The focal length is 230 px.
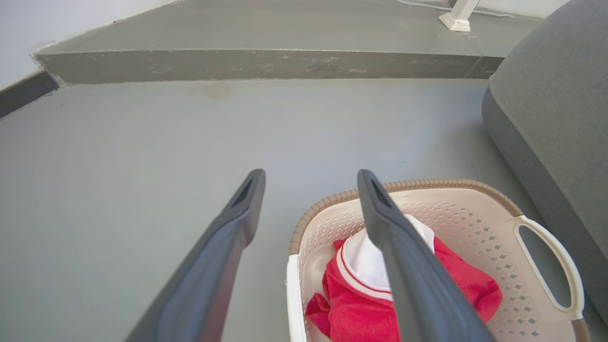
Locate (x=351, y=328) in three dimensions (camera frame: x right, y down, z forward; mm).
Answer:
(52, 176, 240)

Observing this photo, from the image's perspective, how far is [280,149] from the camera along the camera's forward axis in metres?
0.451

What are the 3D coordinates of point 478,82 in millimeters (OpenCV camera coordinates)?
(498, -229, 639)

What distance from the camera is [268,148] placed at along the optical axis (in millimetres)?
448

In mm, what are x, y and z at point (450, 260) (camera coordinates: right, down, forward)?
(187, 123, 286)

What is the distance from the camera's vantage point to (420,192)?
29.8 centimetres

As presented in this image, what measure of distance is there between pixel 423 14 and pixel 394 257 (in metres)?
0.822

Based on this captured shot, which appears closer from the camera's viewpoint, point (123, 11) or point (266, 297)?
point (266, 297)

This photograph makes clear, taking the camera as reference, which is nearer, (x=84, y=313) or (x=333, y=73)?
(x=84, y=313)

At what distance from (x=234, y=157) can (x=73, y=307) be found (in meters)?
0.305

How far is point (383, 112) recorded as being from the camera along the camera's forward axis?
0.533m

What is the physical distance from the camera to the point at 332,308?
0.838 ft

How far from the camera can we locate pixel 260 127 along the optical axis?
1.554 feet

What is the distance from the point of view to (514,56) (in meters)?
0.400

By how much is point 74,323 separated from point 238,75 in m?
0.503

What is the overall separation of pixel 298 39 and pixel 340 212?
421 millimetres

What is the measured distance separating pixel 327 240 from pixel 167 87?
18.39 inches

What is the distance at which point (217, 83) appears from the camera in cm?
52.6

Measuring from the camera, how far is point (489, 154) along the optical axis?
0.498 m

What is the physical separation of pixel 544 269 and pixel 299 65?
59.7 cm

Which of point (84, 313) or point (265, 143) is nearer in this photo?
point (84, 313)
